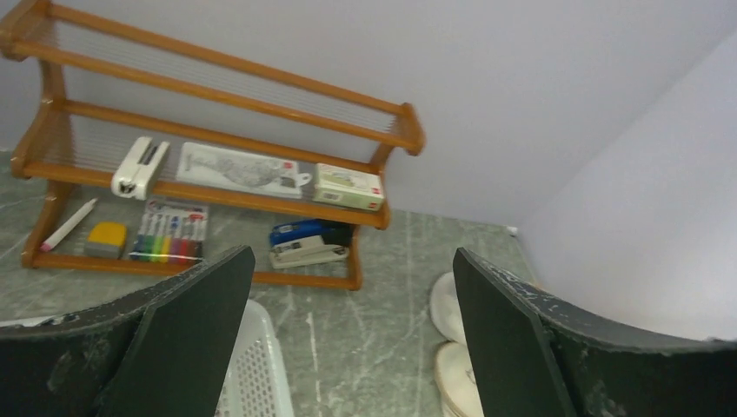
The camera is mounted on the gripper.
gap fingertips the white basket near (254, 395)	41.2 centimetres
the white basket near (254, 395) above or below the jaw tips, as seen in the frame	below
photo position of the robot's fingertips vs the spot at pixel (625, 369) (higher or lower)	higher
